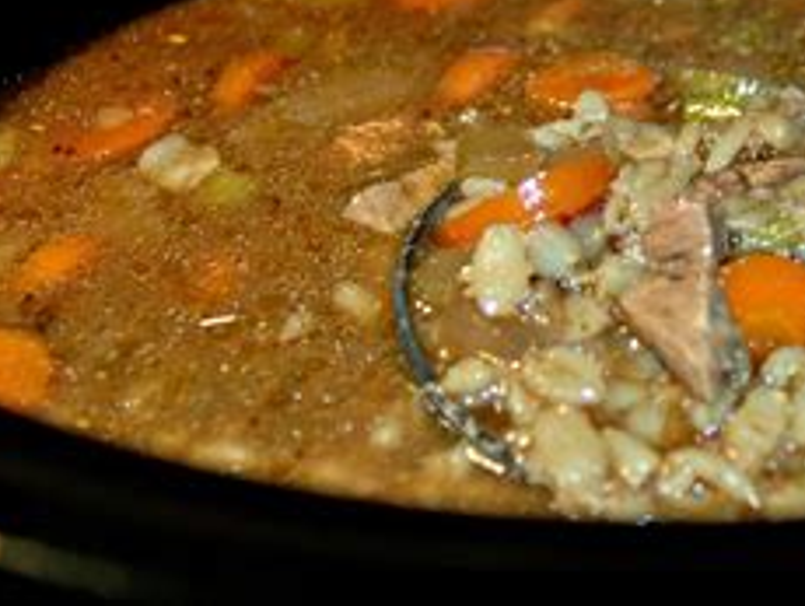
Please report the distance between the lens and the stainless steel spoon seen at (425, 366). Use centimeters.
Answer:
54.1 cm.
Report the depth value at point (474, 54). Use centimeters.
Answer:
64.1 cm.
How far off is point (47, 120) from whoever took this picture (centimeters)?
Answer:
62.4 cm.
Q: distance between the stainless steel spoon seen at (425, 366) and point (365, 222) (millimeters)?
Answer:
52 mm.
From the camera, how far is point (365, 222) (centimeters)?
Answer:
58.4 cm.
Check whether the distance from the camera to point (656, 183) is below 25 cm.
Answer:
No.
